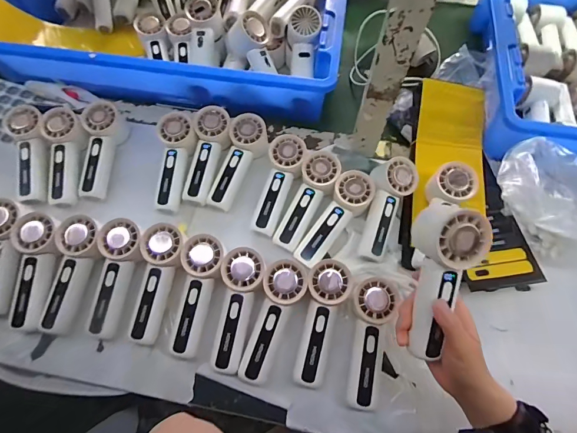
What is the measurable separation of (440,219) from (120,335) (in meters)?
0.441

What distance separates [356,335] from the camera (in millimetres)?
459

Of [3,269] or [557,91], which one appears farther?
[557,91]

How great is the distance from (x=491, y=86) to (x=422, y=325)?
464 millimetres

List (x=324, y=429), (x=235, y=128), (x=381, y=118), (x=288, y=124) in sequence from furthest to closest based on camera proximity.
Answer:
(x=288, y=124) → (x=235, y=128) → (x=381, y=118) → (x=324, y=429)

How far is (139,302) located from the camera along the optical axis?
0.466 m

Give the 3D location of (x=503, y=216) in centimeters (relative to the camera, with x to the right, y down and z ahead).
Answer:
(32.2, 0.0, 51.1)

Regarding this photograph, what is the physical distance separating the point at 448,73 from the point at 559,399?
539 millimetres

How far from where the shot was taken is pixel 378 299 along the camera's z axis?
0.441 m

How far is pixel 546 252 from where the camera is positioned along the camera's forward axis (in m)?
0.521

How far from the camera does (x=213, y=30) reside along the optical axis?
0.596 metres

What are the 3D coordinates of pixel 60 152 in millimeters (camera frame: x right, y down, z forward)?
(-369, -103, 551)

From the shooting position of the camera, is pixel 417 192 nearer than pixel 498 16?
Yes

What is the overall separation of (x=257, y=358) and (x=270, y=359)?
0.088 ft

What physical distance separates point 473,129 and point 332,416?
494 mm

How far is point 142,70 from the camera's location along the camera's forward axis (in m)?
0.564

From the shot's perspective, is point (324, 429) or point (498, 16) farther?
point (498, 16)

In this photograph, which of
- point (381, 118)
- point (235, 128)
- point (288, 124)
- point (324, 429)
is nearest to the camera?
point (324, 429)

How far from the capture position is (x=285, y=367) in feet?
1.487

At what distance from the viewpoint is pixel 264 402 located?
44.8 cm

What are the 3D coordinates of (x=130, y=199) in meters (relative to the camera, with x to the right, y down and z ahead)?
(-0.269, -0.030, 0.581)

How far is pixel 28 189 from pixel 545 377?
0.812m

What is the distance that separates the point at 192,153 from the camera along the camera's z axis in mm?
550
